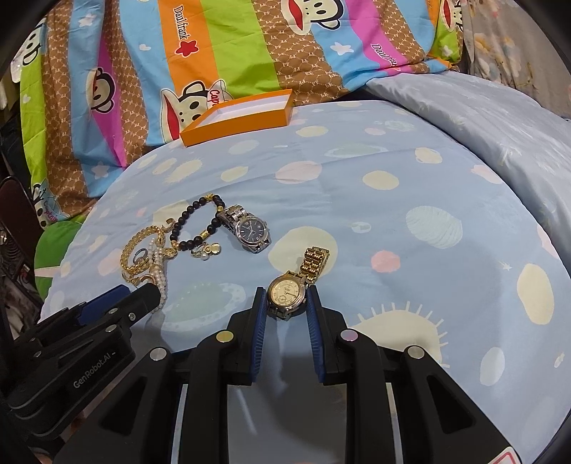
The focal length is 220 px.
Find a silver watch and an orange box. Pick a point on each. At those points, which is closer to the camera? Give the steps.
Silver watch: at (252, 232), depth: about 16.3 cm
Orange box: at (264, 116), depth: about 32.5 cm
Depths: 16.3 < 32.5
Closer: silver watch
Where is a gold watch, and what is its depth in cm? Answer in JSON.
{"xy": [286, 292], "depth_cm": 12.1}
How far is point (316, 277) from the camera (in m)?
0.135
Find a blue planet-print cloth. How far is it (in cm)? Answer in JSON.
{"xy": [441, 261], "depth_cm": 12.3}
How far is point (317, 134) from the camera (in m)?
0.282
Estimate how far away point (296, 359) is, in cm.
10.7
